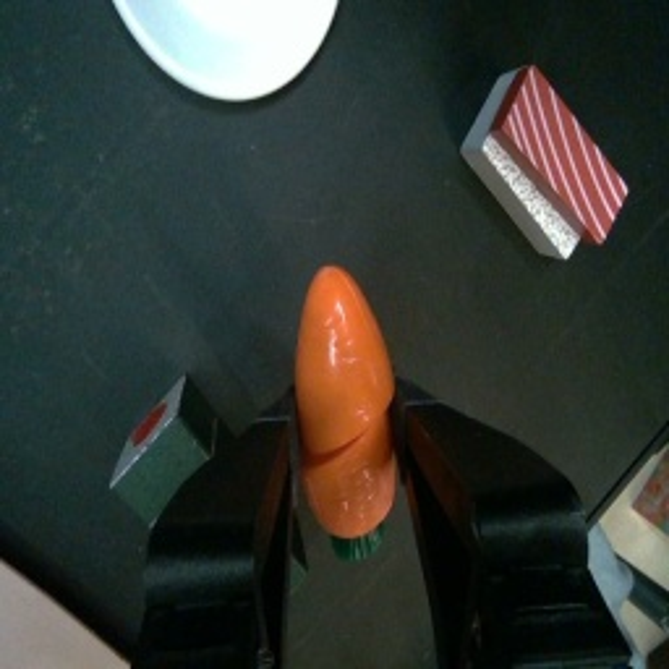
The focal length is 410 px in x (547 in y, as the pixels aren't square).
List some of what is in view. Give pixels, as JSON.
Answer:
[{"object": "orange carrot", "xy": [343, 393]}, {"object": "small white plate", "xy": [231, 37]}, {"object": "red striped small box", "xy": [552, 158]}]

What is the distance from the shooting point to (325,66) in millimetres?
200

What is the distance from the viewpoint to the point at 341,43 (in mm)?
199
